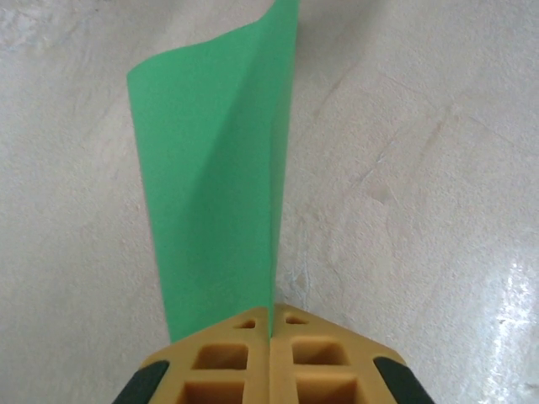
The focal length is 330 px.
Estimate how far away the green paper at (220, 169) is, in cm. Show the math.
Real span ≈ 6.1 cm
Opposite edges: (139, 163), (283, 174)
Span in the image = √((283 - 139)² + (174 - 163)²) = 144 px
Depth = focal length × real span / span in the image = 330 × 6.1 / 144 = 14.0 cm
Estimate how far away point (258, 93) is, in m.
0.139
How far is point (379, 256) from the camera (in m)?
0.114
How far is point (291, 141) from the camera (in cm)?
13.3
